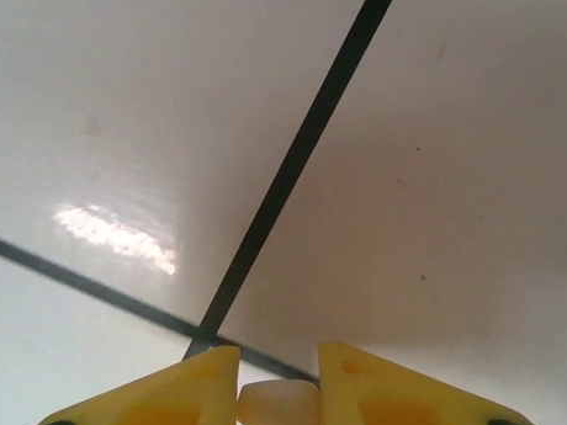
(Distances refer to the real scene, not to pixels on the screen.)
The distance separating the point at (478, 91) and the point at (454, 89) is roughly 4mm.
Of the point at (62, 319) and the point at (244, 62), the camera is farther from the point at (62, 319).
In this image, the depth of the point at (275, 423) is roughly 94mm.
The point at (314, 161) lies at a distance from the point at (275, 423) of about 50mm.
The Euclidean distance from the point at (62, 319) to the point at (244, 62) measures 67mm.
